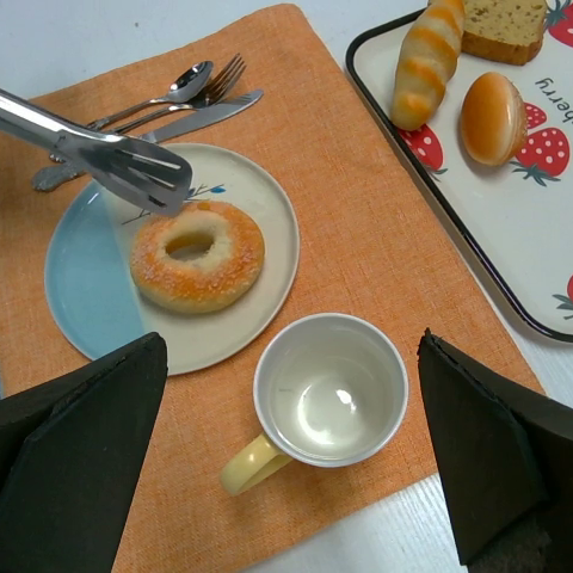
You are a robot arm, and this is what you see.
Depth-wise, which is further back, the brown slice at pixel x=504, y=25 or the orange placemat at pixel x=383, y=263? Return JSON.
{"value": "brown slice"}
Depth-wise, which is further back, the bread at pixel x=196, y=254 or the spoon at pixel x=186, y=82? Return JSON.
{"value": "spoon"}
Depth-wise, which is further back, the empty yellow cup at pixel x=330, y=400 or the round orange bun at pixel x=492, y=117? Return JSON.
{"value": "round orange bun"}
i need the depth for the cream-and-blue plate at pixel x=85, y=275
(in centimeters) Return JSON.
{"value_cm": 37.9}
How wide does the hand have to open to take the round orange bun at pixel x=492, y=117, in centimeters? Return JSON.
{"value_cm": 5.7}
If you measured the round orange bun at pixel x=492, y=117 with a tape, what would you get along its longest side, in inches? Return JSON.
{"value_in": 3.2}
